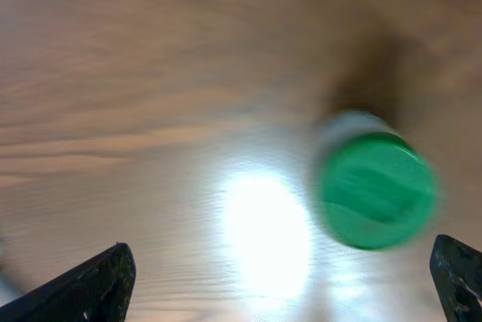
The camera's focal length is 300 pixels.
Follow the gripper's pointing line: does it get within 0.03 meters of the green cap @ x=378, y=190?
no
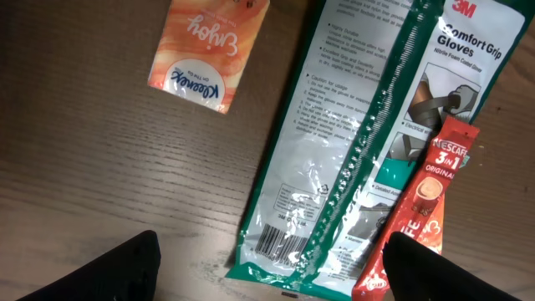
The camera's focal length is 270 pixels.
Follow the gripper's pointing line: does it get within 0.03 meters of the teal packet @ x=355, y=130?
no
